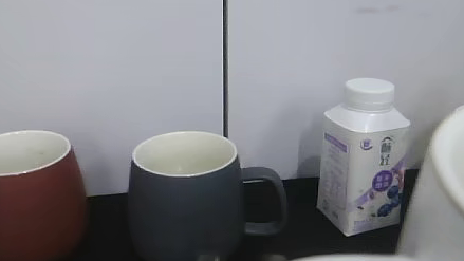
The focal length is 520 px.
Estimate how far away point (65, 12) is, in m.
0.428
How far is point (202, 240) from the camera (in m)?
0.374
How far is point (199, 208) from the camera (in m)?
0.366
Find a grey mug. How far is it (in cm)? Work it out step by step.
Position in the image: (185, 218)
Opposite edges: (128, 219), (263, 168)
Apparent size = √((263 - 128)² + (219 - 168)²) = 144 px
True size ≈ 10.8 cm
Distance = focal length × true size / apparent size = 520 × 10.8 / 144 = 39.0 cm
